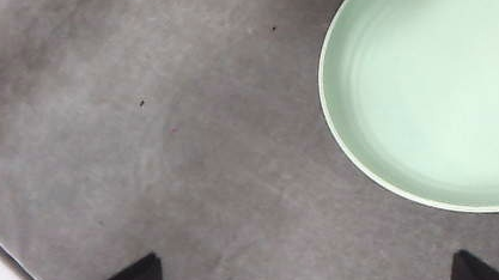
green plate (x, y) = (493, 65)
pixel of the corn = no corn visible
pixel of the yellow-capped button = yellow-capped button not found
